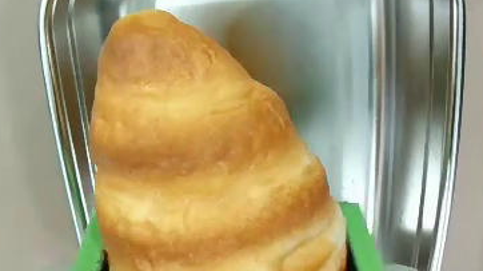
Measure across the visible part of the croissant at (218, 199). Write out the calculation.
True size: about 5.1 cm
Edges: (100, 220), (327, 180)
Apparent size = sqrt((327 - 100)^2 + (220 - 180)^2) = 230 px
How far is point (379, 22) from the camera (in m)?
0.184
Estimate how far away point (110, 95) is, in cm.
10.0
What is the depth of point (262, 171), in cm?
9.8
